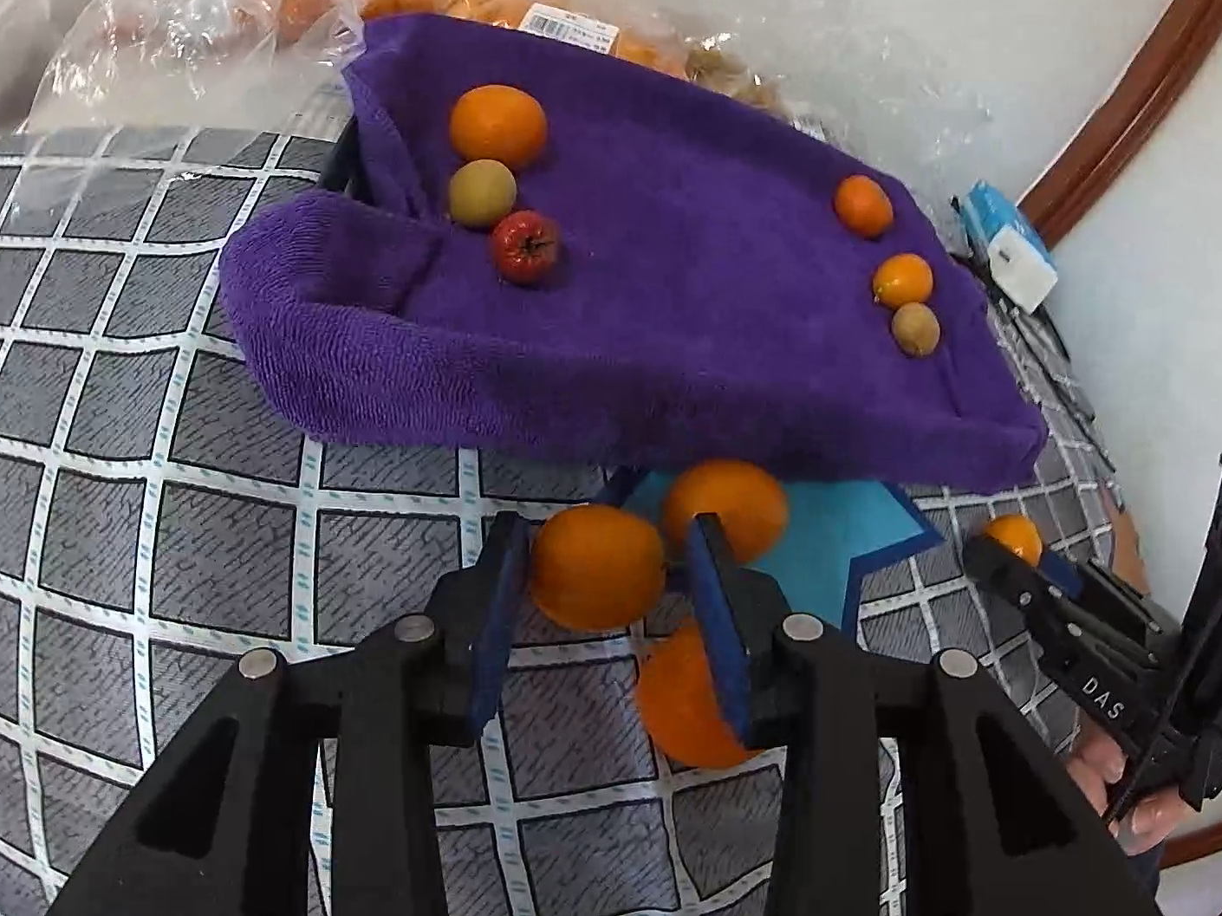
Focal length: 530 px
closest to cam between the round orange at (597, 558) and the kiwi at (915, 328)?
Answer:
round orange
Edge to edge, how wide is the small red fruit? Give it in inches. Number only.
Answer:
0.9
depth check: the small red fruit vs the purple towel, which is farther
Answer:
purple towel
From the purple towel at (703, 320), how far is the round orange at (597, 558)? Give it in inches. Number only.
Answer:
4.4
